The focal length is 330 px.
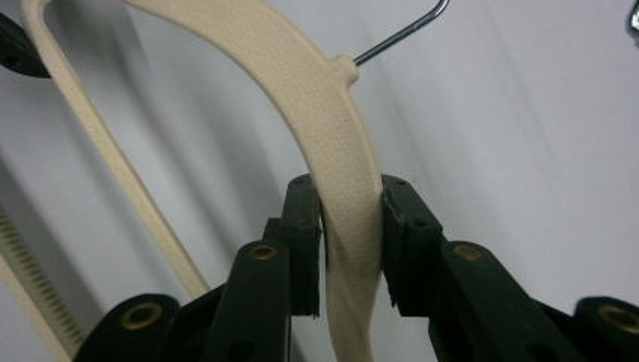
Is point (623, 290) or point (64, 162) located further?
point (623, 290)

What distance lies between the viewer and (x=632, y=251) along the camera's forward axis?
15.6 cm

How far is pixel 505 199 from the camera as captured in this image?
15.0 centimetres

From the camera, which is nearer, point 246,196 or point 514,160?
point 246,196

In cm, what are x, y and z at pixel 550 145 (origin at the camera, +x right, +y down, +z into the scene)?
(11.3, -1.7, 15.8)

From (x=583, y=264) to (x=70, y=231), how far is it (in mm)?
211

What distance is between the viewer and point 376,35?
15.3 centimetres

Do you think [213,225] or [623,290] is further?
[623,290]

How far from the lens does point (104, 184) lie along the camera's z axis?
0.369ft

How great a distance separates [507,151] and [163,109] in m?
0.155

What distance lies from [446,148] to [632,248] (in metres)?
0.103

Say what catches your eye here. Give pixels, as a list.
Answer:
- wire hook [400, 33]

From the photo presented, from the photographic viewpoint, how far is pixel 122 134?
0.131m

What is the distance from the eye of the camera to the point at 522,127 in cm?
15.7

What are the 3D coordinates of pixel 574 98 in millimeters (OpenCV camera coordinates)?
(130, -41, 165)

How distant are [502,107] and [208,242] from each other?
14.8cm

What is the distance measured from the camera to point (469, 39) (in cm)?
16.1

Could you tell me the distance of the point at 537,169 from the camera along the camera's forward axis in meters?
0.155
